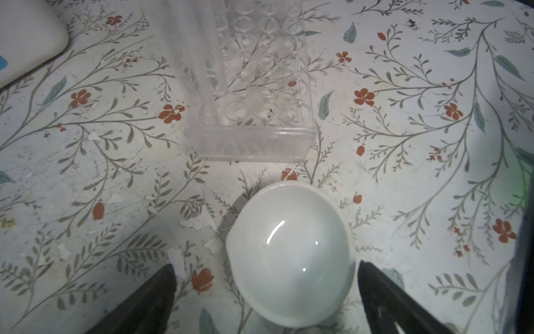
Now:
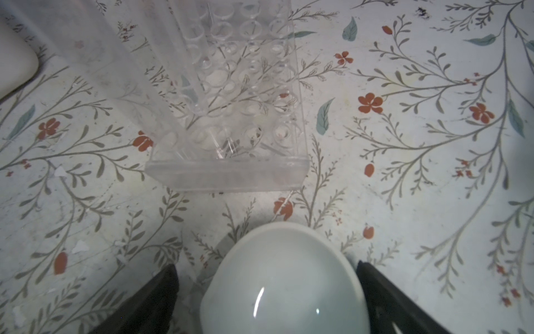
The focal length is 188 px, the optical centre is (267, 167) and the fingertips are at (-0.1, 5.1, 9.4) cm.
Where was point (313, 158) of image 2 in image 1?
[315, 138]
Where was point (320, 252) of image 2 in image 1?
[320, 205]
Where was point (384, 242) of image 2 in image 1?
[369, 206]
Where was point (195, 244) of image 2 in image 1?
[215, 201]
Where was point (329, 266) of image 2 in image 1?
[327, 218]
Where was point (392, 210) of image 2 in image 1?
[377, 182]
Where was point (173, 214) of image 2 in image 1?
[196, 176]
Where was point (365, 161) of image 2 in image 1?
[358, 143]
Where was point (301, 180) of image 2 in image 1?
[305, 153]
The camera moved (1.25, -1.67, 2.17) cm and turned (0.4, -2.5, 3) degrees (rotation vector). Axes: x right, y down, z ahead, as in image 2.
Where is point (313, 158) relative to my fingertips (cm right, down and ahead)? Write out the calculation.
Same point in image 1: (315, 138)
Lens distortion: small, but non-square pixels can throw off triangulation
Estimated depth ≈ 12.4 cm
Right of the camera = (x - centre x) * depth / focal length = (313 - 267) * 12.4 / 188 = 3.0 cm
Down from the camera = (y - centre y) * depth / focal length = (158 - 167) * 12.4 / 188 = -0.6 cm
From the fingertips = (right, down, depth) - fingertips = (3.0, -0.6, 12.4) - (-0.1, 5.1, 9.4) = (3.1, -5.7, 3.0) cm
If I closed now, would that point be between the fingertips? no
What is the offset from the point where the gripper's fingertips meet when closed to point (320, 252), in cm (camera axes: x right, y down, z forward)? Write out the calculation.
Same point in image 1: (320, 205)
Lens distortion: small
With the camera's turn undone = (320, 205) rotated by (-0.4, 2.5, -3) degrees = (331, 204)
Parallax in y = 204 - 252 = -48 px
Pixels from centre = 204 - 167 = 37 px
Depth = (focal length * move down - pixels from centre * move ahead) / parallax = (188 * (-1.67) - 37 * 2.17) / (-48) = (-313.96 - 80.29) / (-48) = -394.25 / (-48) = 8.2 cm
Right of the camera ≈ 2.3 cm
Down from the camera ≈ 3.5 cm
From the fingertips = (right, down, depth) - fingertips = (2.3, 3.5, 8.2) - (-0.1, 5.1, 9.4) = (2.4, -1.6, -1.2) cm
If I closed now, would that point be between the fingertips? no
